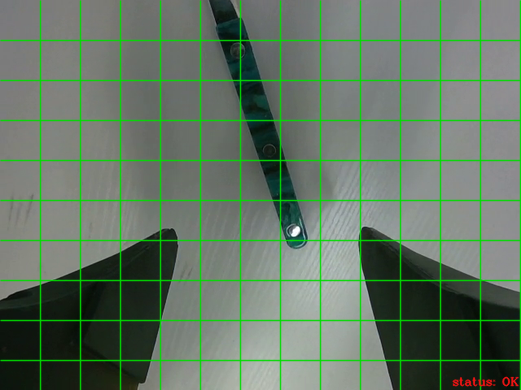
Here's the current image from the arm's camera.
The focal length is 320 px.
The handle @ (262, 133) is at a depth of 15 cm.
